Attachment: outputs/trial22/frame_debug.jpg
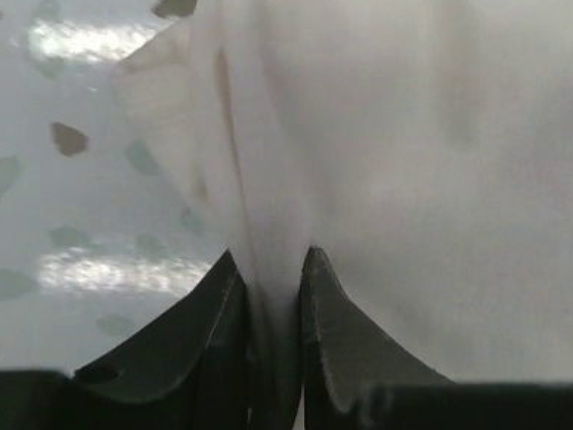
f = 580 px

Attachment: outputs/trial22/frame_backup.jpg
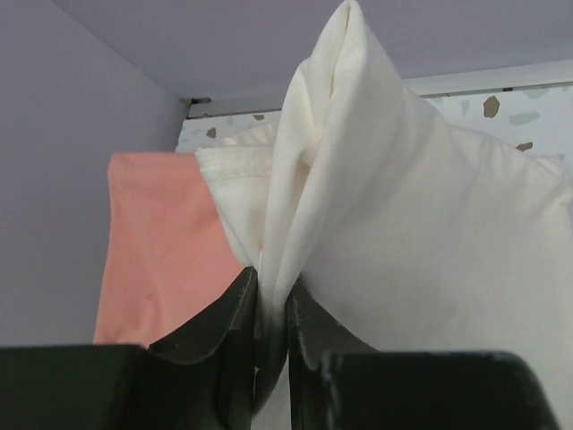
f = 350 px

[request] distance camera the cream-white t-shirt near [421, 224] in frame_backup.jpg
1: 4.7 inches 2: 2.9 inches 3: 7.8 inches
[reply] 3
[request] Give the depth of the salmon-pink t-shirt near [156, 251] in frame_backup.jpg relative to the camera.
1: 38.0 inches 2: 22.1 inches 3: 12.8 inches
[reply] 3
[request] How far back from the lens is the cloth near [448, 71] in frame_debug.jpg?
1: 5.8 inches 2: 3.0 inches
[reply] 1
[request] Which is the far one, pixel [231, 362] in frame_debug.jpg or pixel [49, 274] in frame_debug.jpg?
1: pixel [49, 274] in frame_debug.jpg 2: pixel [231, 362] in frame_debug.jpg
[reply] 1
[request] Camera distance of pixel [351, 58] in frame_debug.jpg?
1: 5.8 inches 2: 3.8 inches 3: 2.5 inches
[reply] 1
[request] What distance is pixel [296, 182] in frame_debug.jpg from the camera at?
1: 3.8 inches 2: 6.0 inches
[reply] 2
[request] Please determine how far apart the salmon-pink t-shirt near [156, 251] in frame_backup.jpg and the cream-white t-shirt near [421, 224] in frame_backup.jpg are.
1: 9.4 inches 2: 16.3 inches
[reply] 1
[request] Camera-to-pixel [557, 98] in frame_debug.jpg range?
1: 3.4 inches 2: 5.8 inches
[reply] 2
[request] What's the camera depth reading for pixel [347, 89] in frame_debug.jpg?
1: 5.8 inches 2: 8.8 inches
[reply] 1
